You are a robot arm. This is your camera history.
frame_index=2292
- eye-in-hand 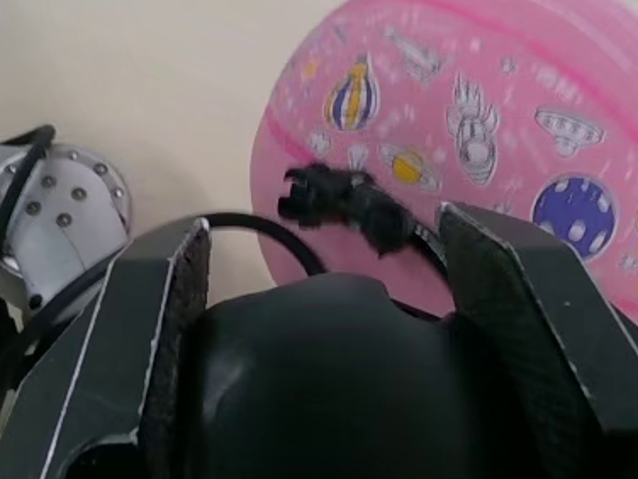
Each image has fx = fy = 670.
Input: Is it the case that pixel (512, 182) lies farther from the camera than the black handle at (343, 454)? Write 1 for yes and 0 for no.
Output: 1
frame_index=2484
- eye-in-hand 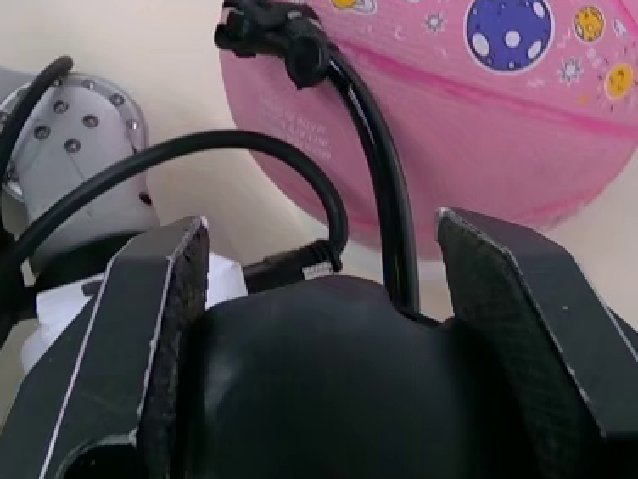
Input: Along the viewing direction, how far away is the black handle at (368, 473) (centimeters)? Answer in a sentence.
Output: The black handle at (368, 473) sits about 6.7cm away.
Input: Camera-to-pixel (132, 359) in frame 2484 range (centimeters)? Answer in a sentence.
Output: It's about 6.4cm away.
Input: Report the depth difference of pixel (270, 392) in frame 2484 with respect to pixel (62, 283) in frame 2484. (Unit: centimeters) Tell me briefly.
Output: Looks like -14.0cm.
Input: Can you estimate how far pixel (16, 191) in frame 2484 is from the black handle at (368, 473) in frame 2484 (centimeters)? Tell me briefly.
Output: Roughly 20.2cm in a straight line.
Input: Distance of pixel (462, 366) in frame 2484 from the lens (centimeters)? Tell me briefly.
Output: Around 7.8cm.
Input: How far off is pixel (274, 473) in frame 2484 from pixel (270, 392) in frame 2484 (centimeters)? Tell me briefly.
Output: About 0.8cm.
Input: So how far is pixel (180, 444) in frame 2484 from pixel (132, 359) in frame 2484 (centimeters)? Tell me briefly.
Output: 1.2cm
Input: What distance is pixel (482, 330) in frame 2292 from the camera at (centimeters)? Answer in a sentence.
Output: It's about 8.5cm away.
